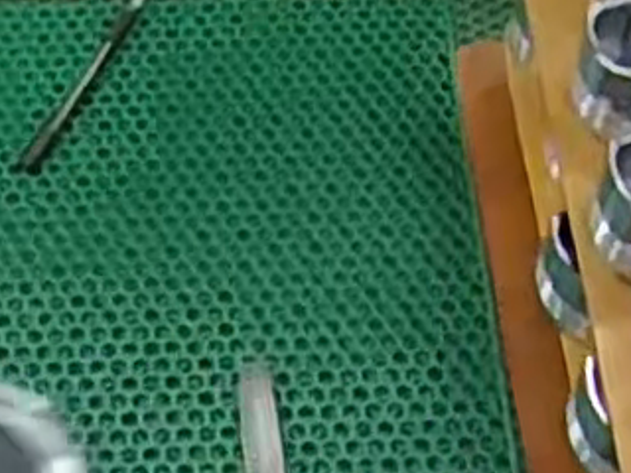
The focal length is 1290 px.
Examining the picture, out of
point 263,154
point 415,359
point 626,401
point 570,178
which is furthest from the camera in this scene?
point 263,154

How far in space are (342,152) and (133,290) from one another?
15.2cm

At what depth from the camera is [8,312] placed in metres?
0.698

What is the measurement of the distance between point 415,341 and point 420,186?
102mm

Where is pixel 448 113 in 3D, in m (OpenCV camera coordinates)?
(0.079, -0.073, 0.780)

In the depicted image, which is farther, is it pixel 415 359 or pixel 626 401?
pixel 415 359

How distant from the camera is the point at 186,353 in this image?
69.0 centimetres

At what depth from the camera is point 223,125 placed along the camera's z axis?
0.776 m

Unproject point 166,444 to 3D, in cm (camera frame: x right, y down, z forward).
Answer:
(-7.8, 10.8, 66.4)

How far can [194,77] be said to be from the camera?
79.2cm

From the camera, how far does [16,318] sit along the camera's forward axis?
69.6 cm

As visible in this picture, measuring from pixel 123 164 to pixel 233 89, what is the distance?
0.085 meters

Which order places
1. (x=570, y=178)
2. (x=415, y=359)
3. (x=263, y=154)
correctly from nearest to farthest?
(x=570, y=178) → (x=415, y=359) → (x=263, y=154)

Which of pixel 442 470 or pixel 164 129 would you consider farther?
pixel 164 129

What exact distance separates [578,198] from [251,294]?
19.2 cm

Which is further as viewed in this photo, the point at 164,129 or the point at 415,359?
the point at 164,129

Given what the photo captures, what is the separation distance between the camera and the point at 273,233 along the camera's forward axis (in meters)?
0.736

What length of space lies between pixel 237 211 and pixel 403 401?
15.0cm

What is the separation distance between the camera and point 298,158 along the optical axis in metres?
0.765

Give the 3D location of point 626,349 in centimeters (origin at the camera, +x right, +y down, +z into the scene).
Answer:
(13.7, 5.0, 57.7)

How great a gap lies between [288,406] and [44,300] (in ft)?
0.490

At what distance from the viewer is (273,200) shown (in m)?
0.748

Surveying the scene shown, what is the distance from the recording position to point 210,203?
745mm
